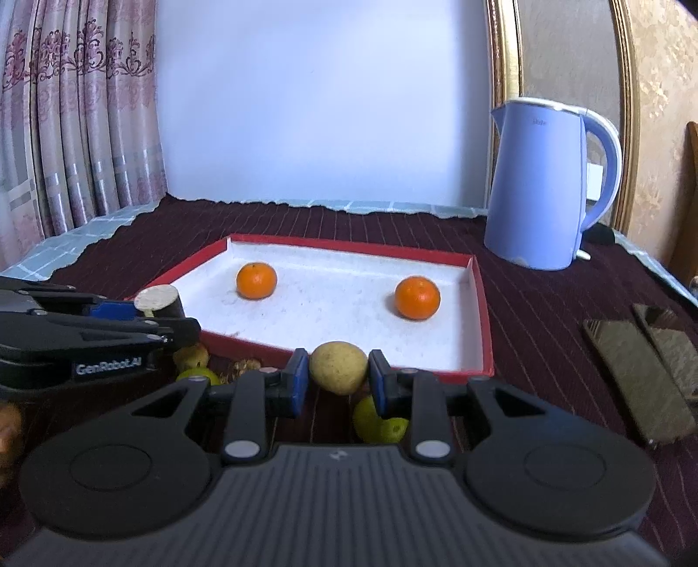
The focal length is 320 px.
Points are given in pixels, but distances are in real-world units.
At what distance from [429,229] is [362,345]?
12.71 inches

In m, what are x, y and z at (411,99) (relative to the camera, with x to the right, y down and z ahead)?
(0.198, -0.492, 0.783)

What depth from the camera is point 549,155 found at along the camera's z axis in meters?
0.340

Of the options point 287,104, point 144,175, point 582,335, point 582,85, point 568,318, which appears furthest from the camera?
point 144,175

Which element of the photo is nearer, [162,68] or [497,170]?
[497,170]

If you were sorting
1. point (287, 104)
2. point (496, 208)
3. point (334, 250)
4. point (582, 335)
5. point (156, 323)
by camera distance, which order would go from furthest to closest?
point (287, 104) > point (496, 208) > point (334, 250) > point (582, 335) > point (156, 323)

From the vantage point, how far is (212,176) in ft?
3.651

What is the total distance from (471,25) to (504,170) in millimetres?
582

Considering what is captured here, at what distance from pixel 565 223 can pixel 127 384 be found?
536mm

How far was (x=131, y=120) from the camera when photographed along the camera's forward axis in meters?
1.009

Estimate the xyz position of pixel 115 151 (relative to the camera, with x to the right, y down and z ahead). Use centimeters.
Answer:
(-86.6, -49.1, 97.3)

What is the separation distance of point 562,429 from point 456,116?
890 mm

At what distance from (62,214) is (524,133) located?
119.9cm

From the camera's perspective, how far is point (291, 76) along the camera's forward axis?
0.858 m

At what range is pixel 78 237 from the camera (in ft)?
2.053

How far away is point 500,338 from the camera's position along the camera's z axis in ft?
0.869

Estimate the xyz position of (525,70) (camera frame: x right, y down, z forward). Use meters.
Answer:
(0.443, -0.494, 0.561)

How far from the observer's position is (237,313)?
0.317 m

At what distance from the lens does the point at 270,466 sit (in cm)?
5.2

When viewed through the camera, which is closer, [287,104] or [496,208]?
[496,208]

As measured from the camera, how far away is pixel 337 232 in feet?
1.721

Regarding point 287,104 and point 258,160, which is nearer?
point 287,104

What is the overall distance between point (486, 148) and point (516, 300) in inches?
24.35
